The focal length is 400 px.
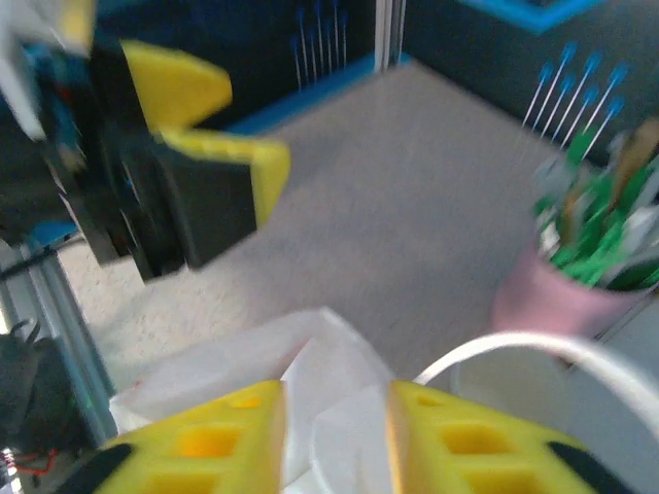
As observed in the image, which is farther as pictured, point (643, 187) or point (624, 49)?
point (624, 49)

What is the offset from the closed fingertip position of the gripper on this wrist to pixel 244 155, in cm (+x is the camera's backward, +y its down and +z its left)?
(-7.7, -7.5, 3.8)

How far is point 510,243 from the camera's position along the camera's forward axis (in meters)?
0.53

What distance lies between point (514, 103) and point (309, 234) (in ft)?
1.38

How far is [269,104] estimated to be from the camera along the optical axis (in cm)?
74.6

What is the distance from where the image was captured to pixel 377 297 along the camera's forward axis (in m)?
0.50

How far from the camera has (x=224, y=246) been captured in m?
0.18

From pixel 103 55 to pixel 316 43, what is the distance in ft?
1.93

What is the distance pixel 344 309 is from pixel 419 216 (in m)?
0.18

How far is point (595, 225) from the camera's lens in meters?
0.28

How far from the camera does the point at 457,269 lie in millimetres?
516

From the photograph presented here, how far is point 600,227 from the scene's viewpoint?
279mm

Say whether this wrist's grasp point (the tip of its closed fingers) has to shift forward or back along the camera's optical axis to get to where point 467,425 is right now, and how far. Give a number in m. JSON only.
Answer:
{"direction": "back", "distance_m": 0.022}

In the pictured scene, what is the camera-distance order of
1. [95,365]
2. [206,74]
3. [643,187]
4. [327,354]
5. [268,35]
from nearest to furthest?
[327,354], [206,74], [643,187], [95,365], [268,35]

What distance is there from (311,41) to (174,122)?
551 millimetres

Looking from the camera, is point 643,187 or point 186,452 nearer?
point 186,452

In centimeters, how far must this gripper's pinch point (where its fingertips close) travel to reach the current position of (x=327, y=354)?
13.2

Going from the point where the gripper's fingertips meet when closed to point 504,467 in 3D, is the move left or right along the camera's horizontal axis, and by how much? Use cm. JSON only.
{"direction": "right", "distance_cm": 2.4}

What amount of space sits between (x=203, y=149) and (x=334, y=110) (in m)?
0.59

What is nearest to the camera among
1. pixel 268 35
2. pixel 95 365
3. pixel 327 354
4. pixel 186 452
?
pixel 186 452

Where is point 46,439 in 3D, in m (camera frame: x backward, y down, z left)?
(-0.396, 0.188, 0.282)

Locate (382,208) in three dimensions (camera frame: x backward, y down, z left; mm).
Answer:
(-580, -61, -74)

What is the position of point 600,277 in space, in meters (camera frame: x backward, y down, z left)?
(-0.314, 0.021, -0.212)

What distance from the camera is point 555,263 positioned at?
32.6 cm

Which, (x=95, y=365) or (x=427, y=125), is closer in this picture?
(x=95, y=365)

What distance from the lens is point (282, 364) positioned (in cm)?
23.5

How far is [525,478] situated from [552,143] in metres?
0.69
